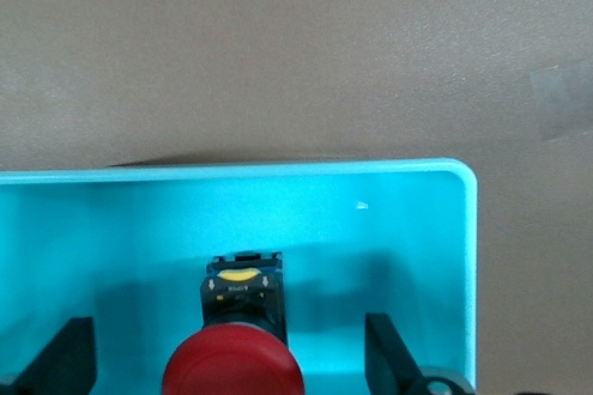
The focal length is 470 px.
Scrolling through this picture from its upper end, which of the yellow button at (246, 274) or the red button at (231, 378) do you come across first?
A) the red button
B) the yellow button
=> B
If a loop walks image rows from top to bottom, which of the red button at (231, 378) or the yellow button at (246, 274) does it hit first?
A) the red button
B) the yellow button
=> B
